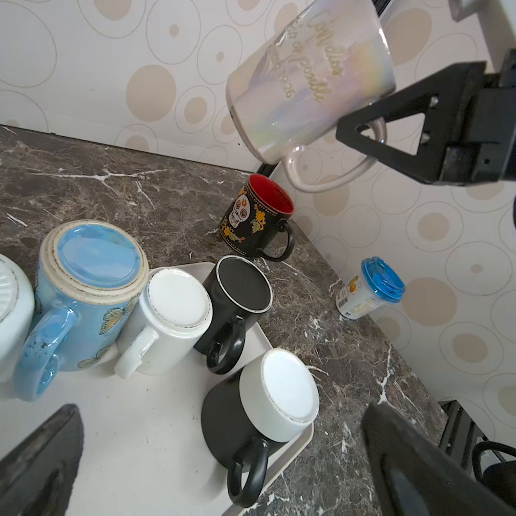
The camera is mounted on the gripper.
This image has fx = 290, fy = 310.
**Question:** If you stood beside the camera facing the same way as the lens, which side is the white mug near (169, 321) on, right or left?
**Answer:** left

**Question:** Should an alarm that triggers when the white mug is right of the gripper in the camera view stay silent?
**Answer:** yes

